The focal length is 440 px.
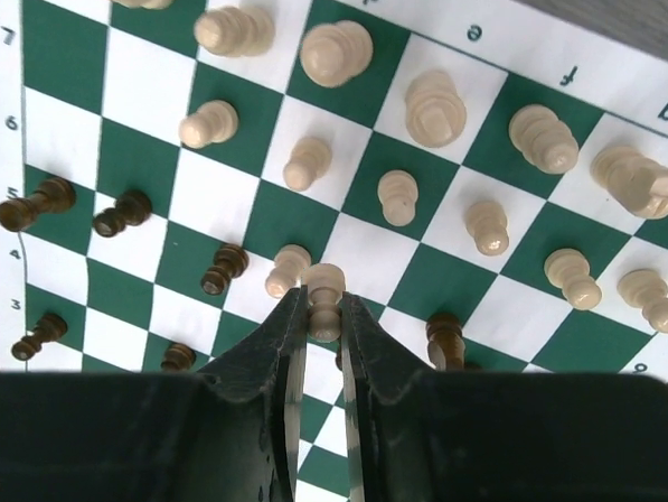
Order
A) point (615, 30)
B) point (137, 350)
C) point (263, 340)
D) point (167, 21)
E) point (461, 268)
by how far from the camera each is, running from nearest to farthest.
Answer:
point (263, 340), point (615, 30), point (167, 21), point (461, 268), point (137, 350)

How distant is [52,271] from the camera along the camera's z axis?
233 mm

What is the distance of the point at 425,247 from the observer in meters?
0.189

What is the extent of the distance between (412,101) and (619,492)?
109mm

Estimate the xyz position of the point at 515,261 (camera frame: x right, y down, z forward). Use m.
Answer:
(0.077, 0.005, 0.185)

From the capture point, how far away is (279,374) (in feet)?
0.262

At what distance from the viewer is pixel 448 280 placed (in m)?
0.195

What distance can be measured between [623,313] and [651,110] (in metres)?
0.085

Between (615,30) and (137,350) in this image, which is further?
(137,350)

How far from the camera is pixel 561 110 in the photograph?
0.511 ft

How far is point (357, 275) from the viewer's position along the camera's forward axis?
20.1 cm

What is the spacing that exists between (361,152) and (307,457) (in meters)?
0.192

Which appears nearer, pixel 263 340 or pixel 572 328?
pixel 263 340

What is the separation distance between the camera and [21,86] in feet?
0.612

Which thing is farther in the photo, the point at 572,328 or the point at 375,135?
the point at 572,328

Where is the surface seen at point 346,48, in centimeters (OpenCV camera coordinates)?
(0.3, -5.4, 11.7)

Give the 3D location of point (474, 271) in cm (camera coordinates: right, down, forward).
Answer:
(6.1, 0.9, 19.1)

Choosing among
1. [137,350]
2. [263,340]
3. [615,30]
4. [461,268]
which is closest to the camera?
[263,340]

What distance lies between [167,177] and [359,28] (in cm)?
10.5

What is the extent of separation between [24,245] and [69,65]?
4.08 inches

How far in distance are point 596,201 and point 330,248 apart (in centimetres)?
10.8

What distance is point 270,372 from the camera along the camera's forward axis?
80mm

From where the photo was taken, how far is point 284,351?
0.303ft
